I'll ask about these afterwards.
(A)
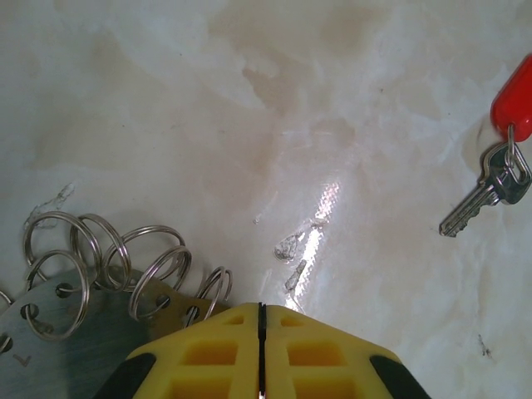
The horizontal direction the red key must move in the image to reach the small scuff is left.
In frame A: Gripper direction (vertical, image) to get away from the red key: down.
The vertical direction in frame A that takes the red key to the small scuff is down.
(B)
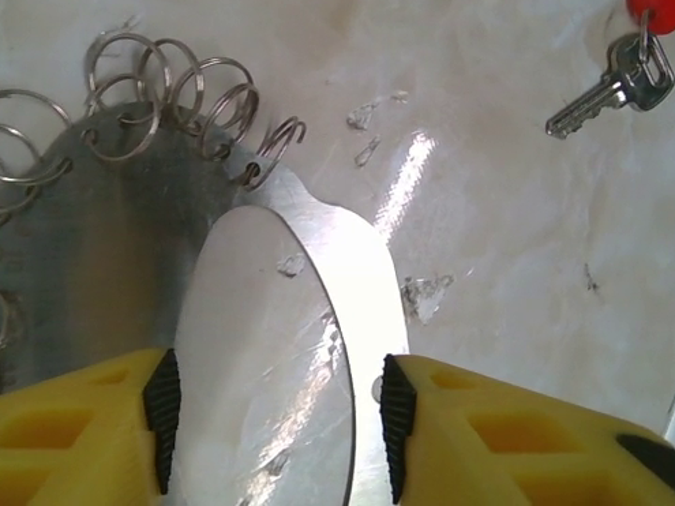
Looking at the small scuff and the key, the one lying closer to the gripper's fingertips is the small scuff.
